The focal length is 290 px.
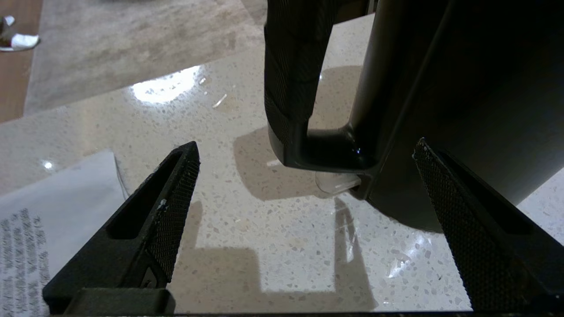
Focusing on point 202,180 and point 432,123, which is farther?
point 202,180

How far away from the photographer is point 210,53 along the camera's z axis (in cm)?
168.2

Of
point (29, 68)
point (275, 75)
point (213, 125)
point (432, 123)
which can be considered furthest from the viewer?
point (29, 68)

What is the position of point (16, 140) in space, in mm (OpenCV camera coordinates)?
(-262, -21, 278)

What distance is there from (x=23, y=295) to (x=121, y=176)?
0.338 ft

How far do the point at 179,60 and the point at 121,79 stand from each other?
1.126ft

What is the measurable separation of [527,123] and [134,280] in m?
0.153

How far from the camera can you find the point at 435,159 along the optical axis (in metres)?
0.105

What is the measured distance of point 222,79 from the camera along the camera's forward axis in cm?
29.8

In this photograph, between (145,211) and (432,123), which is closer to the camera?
(145,211)

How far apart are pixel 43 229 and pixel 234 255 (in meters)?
0.154

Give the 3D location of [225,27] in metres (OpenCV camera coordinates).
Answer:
(-0.371, -0.858, 1.815)

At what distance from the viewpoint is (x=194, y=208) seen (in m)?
0.228

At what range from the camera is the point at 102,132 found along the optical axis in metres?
0.276

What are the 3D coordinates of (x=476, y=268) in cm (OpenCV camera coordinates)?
(5.4, 3.0, 8.0)

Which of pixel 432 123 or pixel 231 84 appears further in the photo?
pixel 231 84

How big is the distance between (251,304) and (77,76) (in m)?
2.006

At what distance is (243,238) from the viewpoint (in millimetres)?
213

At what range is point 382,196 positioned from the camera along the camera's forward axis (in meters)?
0.201

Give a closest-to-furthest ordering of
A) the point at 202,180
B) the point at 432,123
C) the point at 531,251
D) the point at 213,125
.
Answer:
the point at 531,251
the point at 432,123
the point at 202,180
the point at 213,125

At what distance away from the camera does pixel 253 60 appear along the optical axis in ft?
1.016

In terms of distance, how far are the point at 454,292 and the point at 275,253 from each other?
4.75 inches

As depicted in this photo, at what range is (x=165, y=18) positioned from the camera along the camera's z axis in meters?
1.944
